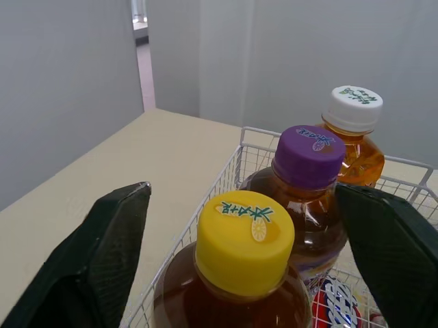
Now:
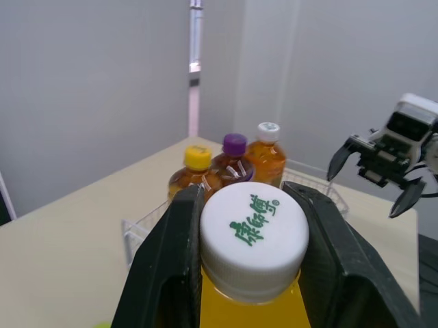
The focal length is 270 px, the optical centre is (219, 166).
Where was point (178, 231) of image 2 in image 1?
on the gripper
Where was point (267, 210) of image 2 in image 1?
moved
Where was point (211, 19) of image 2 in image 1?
out of view
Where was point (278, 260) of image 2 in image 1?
moved
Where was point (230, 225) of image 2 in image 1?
moved
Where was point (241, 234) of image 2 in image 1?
moved
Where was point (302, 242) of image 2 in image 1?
moved
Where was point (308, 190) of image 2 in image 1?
on the gripper
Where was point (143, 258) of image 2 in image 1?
on the gripper
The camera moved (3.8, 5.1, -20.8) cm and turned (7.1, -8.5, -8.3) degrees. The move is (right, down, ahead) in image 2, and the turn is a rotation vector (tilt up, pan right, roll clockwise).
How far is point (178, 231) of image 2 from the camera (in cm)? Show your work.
Same point in image 1: it moves with the camera, so can't triangulate
Depth ≈ 6.7 cm
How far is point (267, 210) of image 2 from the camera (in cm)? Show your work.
Same point in image 1: it moved, so can't triangulate
Depth ≈ 8.0 cm
